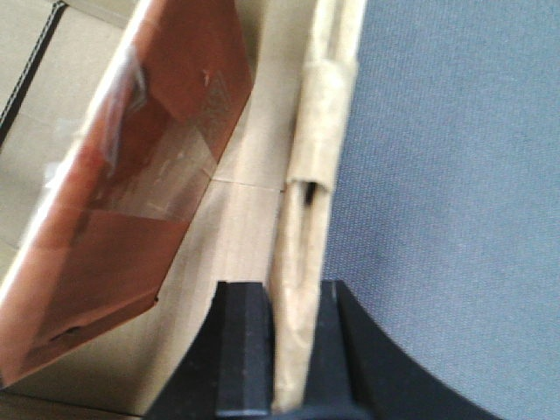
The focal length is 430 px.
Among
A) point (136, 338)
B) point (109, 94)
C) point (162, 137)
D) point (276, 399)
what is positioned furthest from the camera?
point (136, 338)

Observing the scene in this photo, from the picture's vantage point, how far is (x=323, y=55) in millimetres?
89

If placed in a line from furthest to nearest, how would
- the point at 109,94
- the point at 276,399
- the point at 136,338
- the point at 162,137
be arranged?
the point at 136,338 > the point at 162,137 > the point at 109,94 > the point at 276,399

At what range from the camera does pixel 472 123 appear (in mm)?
274

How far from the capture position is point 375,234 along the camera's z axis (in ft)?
0.881

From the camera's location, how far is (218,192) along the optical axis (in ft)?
0.878

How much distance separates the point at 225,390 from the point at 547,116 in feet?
0.916

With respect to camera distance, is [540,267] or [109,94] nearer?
[109,94]

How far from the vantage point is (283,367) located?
80 mm

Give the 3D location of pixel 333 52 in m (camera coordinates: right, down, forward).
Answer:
(0.011, -0.030, 0.089)

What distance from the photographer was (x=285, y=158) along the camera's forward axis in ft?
0.896

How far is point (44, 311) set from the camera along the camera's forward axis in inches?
5.24

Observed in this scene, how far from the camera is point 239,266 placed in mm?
260

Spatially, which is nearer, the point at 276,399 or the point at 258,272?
the point at 276,399

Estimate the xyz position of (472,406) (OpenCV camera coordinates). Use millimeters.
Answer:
(29, 31, 65)

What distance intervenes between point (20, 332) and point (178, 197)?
0.103 m

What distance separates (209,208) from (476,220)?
0.539ft

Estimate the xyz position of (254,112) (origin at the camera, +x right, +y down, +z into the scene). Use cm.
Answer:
(-1.7, -5.4, 27.8)

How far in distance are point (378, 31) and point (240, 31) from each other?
107mm

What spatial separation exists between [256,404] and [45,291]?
0.085 metres

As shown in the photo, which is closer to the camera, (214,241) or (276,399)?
(276,399)

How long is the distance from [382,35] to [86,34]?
19.1 cm

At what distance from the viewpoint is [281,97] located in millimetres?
279
